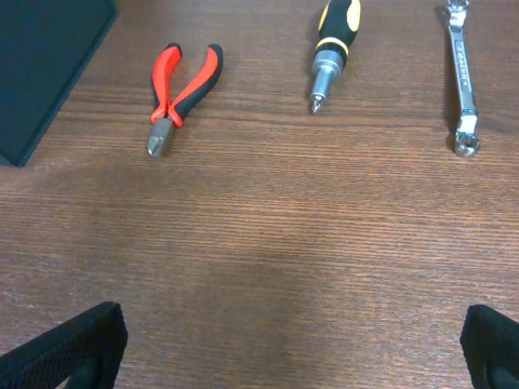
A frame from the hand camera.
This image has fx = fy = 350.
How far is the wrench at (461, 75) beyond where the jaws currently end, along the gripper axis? roughly 205 mm
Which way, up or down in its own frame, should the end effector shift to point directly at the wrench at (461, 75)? up
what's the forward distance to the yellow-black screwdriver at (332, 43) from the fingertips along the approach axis roughly 208 mm
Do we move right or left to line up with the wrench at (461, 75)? right
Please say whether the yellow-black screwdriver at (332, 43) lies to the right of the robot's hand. yes
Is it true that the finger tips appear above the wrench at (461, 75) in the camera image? no
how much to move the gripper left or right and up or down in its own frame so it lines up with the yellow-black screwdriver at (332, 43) 28 mm to the right; 64 mm up
